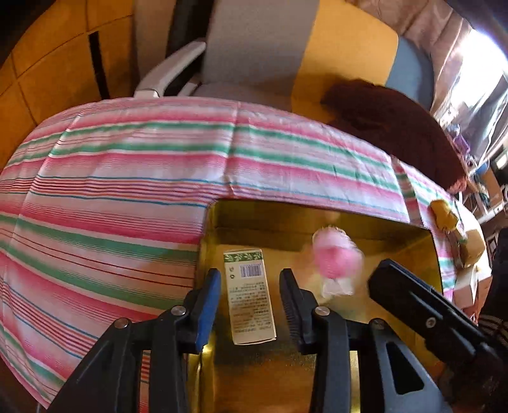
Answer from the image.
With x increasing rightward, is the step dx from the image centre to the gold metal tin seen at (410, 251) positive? Yes.
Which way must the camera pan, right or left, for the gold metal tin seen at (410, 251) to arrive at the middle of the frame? Right.
